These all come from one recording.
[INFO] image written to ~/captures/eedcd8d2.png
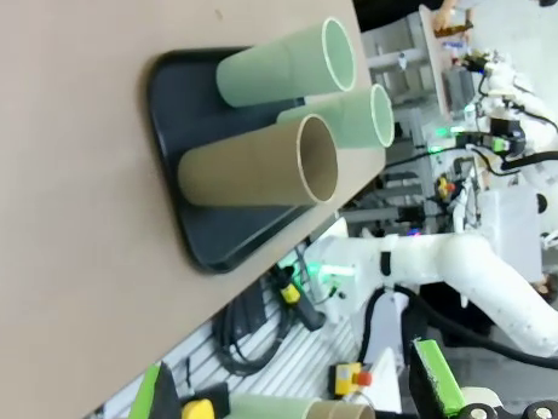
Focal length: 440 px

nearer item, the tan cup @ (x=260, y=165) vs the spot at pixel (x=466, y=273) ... the tan cup @ (x=260, y=165)
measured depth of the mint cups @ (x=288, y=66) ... 47.6cm
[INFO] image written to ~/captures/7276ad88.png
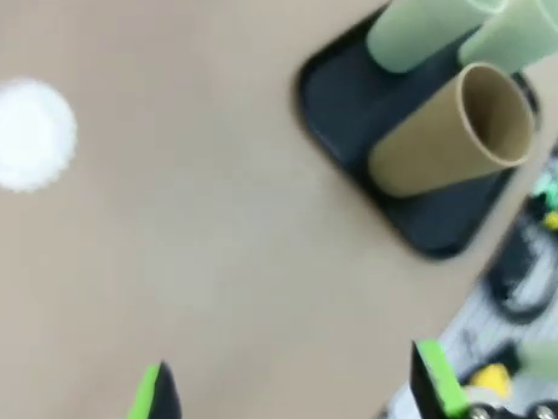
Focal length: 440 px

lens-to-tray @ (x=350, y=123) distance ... 45.1cm
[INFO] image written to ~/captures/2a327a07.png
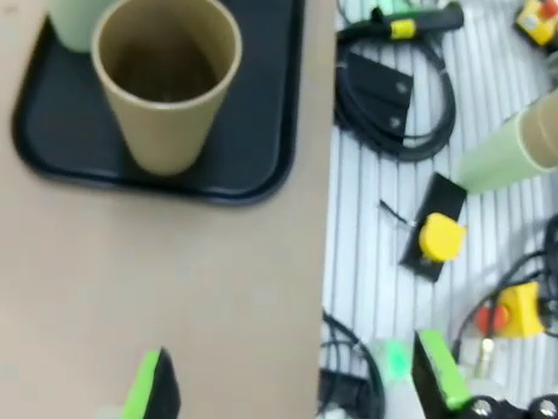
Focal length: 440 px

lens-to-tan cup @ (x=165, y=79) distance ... 34.2cm
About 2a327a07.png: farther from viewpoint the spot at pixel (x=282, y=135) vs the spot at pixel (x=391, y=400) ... the spot at pixel (x=391, y=400)
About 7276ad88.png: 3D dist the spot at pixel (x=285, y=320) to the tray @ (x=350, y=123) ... 21.0cm
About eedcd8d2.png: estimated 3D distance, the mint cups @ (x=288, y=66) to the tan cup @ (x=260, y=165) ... 14.3cm
